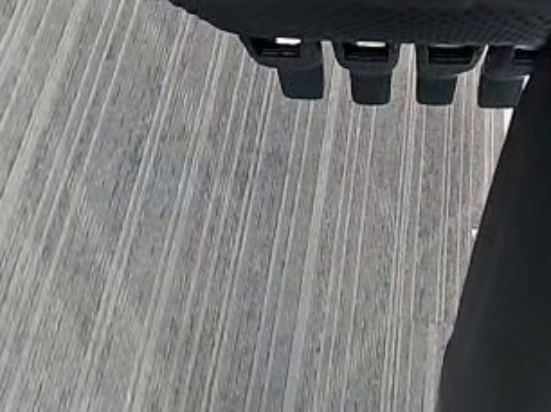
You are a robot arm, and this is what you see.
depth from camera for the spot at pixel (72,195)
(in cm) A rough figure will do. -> about 66 cm
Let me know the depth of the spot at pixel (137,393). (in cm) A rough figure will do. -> about 62 cm
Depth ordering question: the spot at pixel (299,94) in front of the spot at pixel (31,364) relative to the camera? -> yes
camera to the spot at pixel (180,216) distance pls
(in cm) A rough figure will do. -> about 67 cm
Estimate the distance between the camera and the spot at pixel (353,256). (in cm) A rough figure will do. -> about 70 cm
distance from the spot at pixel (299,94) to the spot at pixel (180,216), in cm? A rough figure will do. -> about 55 cm
